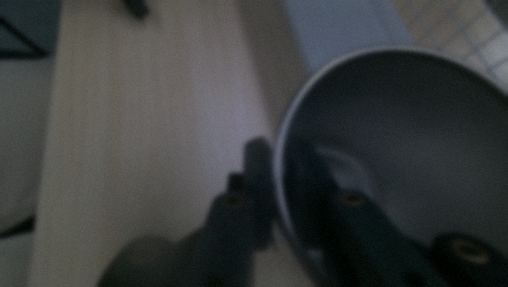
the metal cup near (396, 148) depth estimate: 16cm
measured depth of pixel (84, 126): 19cm
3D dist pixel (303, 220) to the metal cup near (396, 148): 11cm
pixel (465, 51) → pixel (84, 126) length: 45cm
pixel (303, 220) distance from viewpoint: 8cm
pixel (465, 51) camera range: 35cm
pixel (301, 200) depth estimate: 8cm
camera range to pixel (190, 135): 21cm
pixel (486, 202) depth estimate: 11cm
